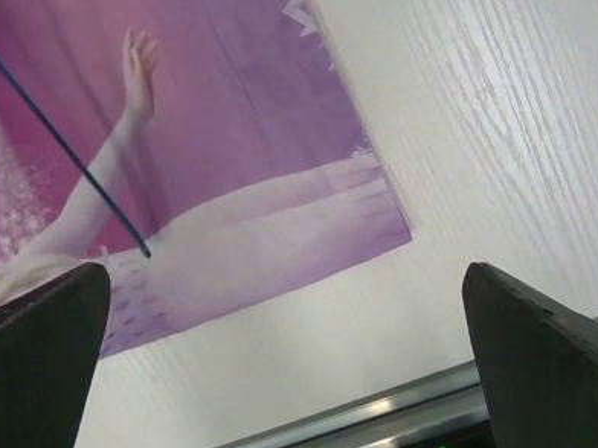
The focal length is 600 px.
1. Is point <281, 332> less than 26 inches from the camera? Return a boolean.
true
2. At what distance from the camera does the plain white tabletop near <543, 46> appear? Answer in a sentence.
From the lens, the plain white tabletop near <543, 46> is about 11.4 inches away.
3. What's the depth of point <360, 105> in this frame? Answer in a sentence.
The distance from the camera to point <360, 105> is 12.2 inches.
